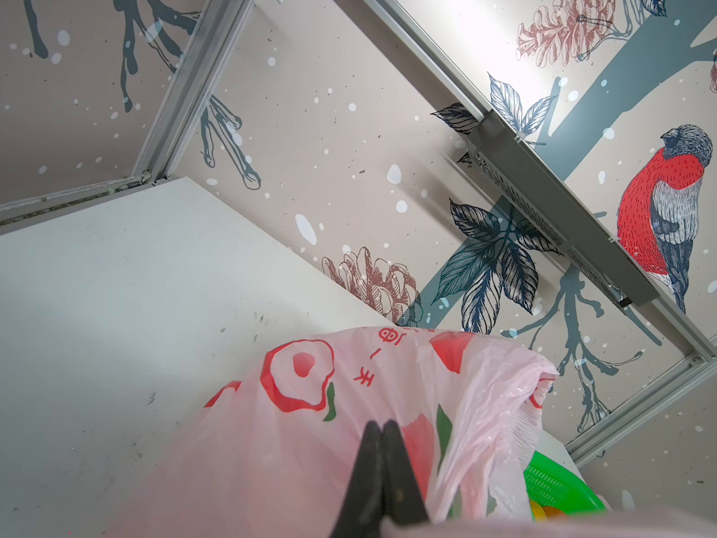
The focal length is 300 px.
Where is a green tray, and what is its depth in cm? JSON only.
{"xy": [555, 488], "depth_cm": 46.7}
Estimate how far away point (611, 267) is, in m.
0.488
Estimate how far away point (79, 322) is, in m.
0.268
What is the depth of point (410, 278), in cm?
67.3
